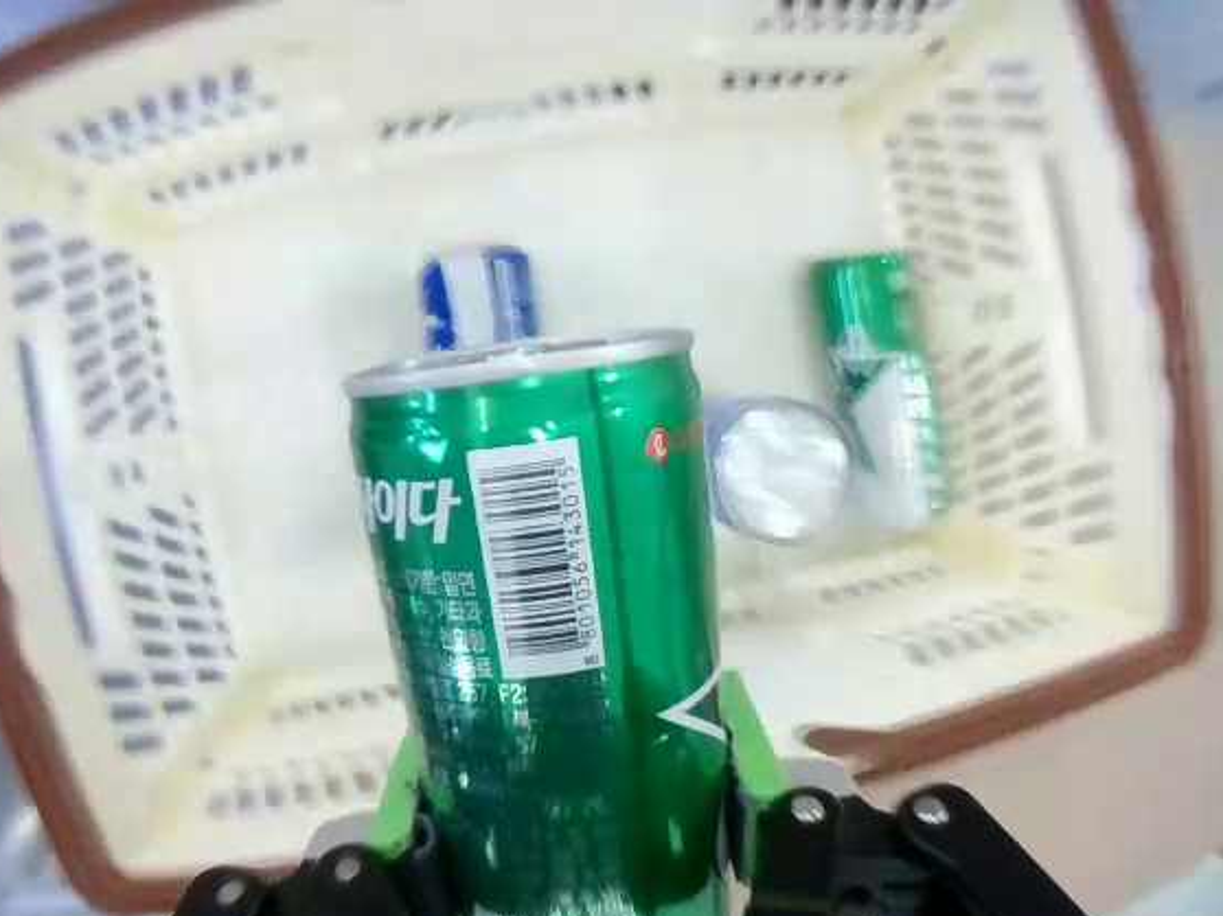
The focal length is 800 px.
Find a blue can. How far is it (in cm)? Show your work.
Position in the image: (478, 296)
Opposite edges: (421, 304), (536, 291)
Apparent size = √((536 - 421)² + (304 - 291)²) = 116 px
Physical size ≈ 5.0 cm
Depth = focal length × physical size / apparent size = 800 × 5.0 / 116 = 34.5 cm
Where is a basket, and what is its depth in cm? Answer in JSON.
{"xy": [115, 636], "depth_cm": 25.4}
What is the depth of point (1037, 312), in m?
0.26
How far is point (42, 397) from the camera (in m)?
0.23
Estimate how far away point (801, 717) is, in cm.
22.9
